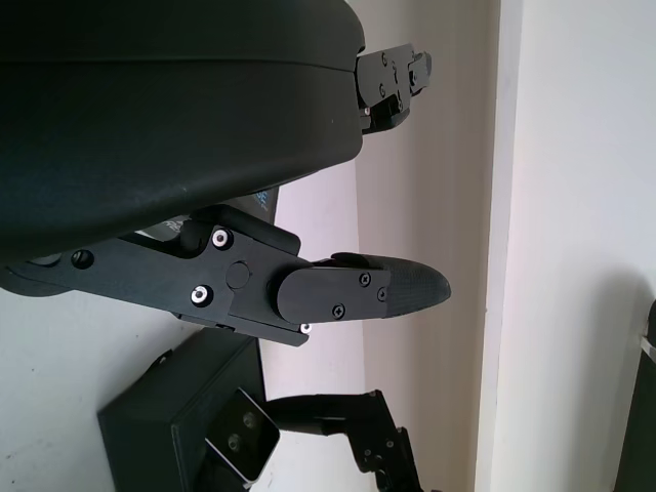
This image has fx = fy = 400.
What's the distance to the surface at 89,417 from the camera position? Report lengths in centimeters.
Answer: Around 15.8 cm
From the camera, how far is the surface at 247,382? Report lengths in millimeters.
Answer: Around 206 mm
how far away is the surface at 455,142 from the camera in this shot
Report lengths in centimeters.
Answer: Around 50.3 cm
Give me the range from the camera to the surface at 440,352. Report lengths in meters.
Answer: Around 0.610 m
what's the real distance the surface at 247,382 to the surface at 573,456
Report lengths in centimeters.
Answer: Around 63.3 cm
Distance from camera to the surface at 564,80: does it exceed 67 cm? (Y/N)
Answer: N
